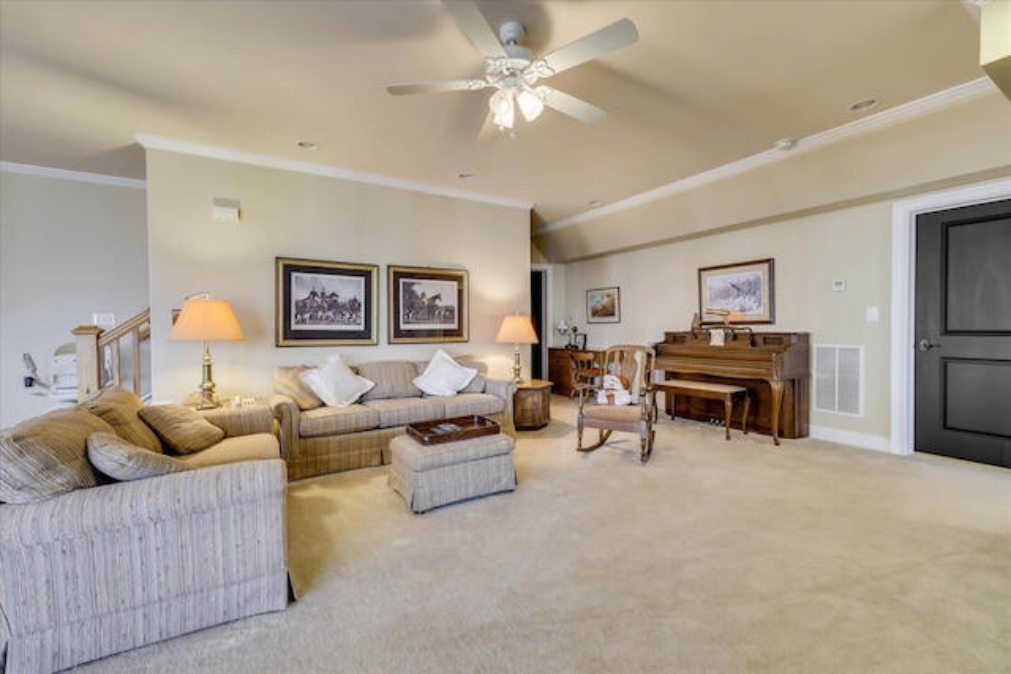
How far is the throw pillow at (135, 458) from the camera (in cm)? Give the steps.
Opposite edges: (92, 434), (187, 470)
Actual size ≈ 39.2 cm
Size in the image = sqrt((187 - 92)^2 + (470 - 434)^2) = 102 px
Focal length ≈ 450 px
Depth = focal length * actual size / size in the image = 450 * 39.2 / 102 = 172.9 cm
